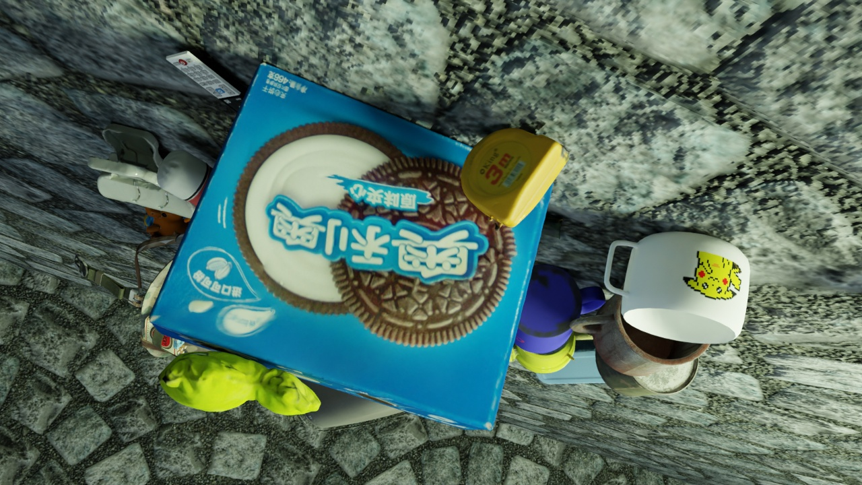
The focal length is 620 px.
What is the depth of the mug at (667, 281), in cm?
51.0
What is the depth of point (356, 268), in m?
0.418
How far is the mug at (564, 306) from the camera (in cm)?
67.7
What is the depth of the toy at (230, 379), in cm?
38.4
